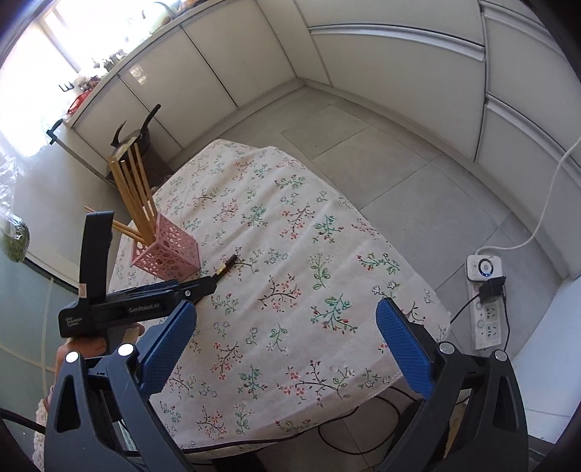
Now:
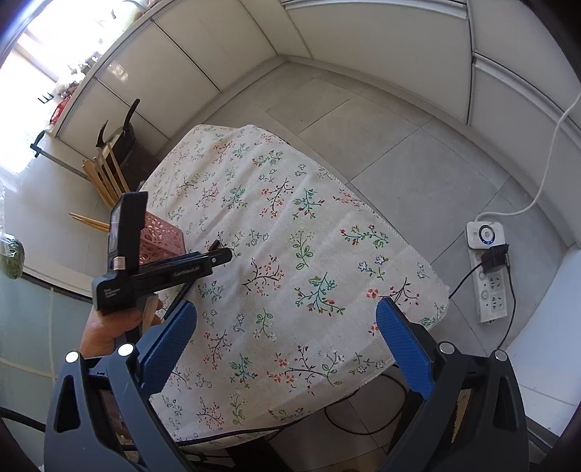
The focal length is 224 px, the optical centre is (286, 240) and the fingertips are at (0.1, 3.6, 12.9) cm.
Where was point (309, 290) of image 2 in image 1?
[324, 309]
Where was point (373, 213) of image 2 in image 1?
[386, 242]
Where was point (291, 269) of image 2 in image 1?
[308, 289]
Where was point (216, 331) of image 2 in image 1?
[227, 342]
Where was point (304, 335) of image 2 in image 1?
[317, 350]
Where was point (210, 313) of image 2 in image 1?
[222, 324]
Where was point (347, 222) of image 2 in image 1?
[364, 249]
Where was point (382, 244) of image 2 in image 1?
[394, 271]
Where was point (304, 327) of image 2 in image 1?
[317, 343]
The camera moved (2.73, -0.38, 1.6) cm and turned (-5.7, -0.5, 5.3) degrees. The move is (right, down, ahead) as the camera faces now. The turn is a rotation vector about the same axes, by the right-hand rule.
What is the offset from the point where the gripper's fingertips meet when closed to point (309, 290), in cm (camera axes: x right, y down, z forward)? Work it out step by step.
Same point in image 1: (324, 309)
Lens distortion: too large to triangulate
Estimated depth ≈ 23.3 cm
Right of the camera = (x − centre x) × depth / focal length = (309 − 286) × 23.3 / 224 = 2.4 cm
Down from the camera = (y − centre y) × depth / focal length = (290 − 240) × 23.3 / 224 = 5.2 cm
From the fingertips = (right, down, depth) − fingertips = (2.4, 5.2, 23.3) − (0.1, 3.6, 12.9) = (2.3, 1.6, 10.4) cm
Would the fingertips close on that exact spot? no
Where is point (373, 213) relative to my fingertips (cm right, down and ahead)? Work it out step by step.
Same point in image 1: (386, 242)
Lens distortion: too large to triangulate
Estimated depth ≈ 24.7 cm
Right of the camera ≈ 10.1 cm
Down from the camera ≈ -3.1 cm
From the fingertips = (right, down, depth) − fingertips = (10.1, -3.1, 24.7) − (0.1, 3.6, 12.9) = (10.0, -6.7, 11.8) cm
Would the fingertips close on that exact spot? no
